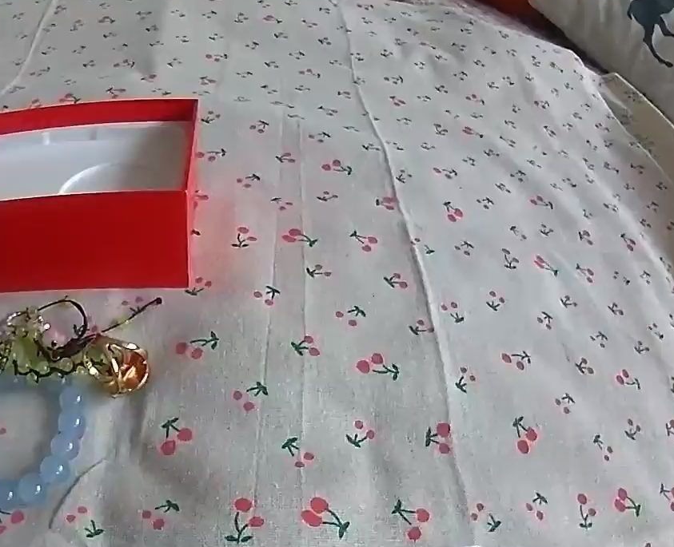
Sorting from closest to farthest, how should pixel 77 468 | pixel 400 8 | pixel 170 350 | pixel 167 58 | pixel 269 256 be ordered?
pixel 77 468 < pixel 170 350 < pixel 269 256 < pixel 167 58 < pixel 400 8

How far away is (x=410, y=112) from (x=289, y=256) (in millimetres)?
221

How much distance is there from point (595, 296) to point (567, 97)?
0.302 m

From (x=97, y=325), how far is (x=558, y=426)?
8.82 inches

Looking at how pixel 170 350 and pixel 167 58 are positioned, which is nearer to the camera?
pixel 170 350

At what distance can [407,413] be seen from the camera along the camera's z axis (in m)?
0.203

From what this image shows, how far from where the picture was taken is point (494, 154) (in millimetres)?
385

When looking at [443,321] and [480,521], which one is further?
[443,321]

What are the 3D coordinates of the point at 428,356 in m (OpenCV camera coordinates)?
(0.043, 0.037, 0.226)

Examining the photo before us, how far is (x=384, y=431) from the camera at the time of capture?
195mm

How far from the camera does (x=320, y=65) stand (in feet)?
1.409

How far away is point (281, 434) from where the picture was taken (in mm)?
184

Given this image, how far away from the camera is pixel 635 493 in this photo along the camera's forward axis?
7.91 inches

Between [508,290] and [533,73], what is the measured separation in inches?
13.46

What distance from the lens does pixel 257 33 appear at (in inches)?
16.98

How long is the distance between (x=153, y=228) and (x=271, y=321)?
66 mm

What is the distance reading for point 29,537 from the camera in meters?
0.129

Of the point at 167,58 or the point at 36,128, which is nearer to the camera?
the point at 36,128

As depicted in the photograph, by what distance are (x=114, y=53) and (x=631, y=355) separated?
45.4cm

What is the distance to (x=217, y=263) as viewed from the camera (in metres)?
0.241

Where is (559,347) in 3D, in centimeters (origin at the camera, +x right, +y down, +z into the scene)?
(12.5, 3.3, 25.4)

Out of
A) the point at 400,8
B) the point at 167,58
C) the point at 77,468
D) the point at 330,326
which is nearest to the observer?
the point at 77,468

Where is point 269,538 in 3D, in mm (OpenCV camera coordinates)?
(-21, 89, 148)
